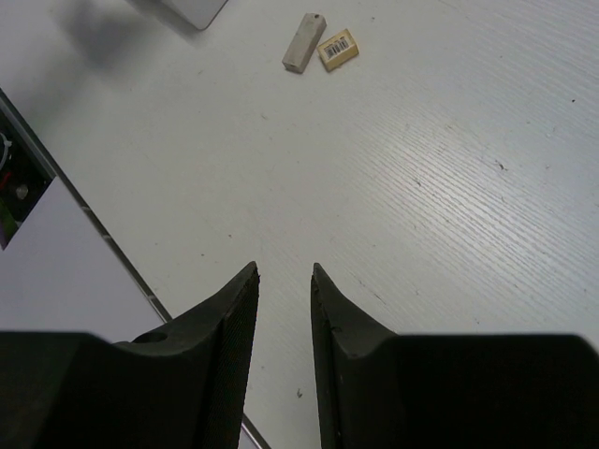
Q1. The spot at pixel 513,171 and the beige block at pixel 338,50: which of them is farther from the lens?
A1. The beige block at pixel 338,50 is more distant.

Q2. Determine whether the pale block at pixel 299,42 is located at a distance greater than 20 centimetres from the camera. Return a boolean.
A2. True

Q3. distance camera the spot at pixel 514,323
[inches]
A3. Approximately 10.2 inches.

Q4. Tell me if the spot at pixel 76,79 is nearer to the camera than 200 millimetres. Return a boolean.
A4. False

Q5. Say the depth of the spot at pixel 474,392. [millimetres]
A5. Approximately 31 millimetres.

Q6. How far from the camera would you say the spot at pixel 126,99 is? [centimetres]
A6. The depth is 43.6 centimetres.

